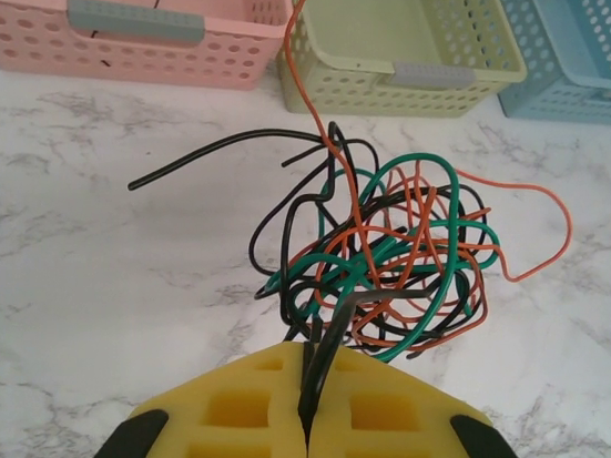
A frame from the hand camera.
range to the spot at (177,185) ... 13 inches.
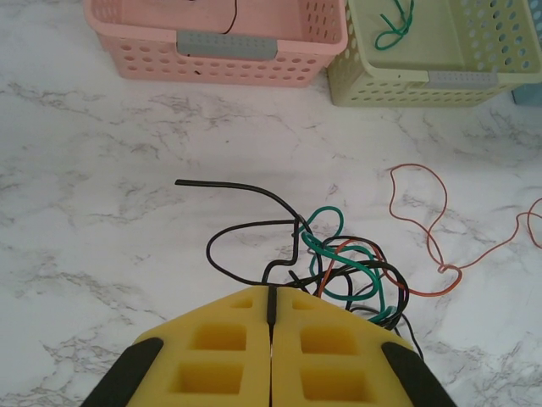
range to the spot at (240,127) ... 13 inches.
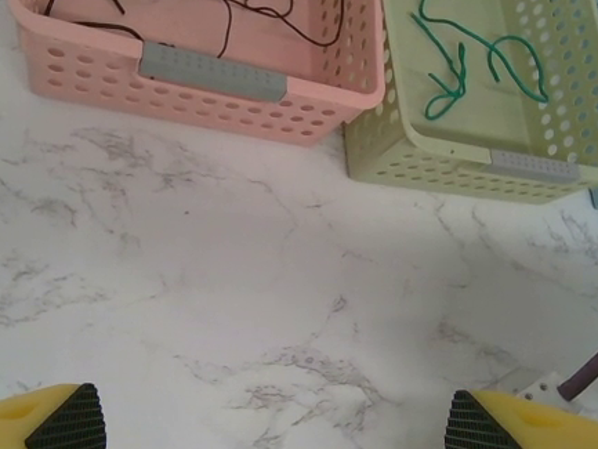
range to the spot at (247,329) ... 13 inches.
